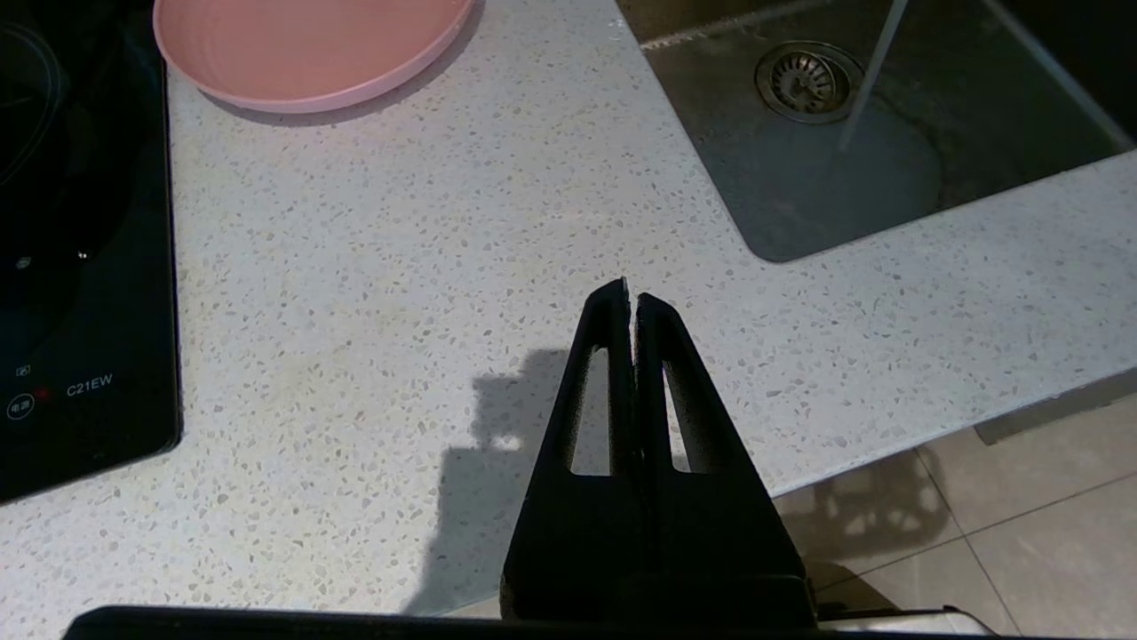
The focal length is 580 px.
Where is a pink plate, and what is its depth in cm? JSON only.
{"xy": [306, 44], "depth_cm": 36.3}
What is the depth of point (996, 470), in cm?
102.5
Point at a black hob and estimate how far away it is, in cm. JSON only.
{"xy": [81, 222], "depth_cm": 31.2}
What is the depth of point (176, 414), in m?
0.270
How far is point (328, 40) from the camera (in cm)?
36.4
